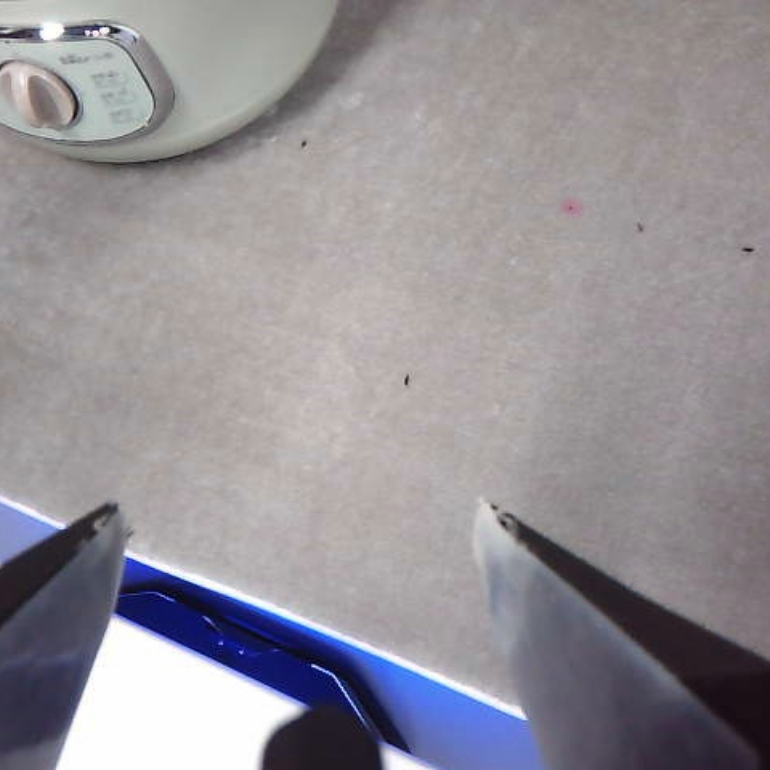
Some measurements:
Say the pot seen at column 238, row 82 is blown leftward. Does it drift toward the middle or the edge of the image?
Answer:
the edge
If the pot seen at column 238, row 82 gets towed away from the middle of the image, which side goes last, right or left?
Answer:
right
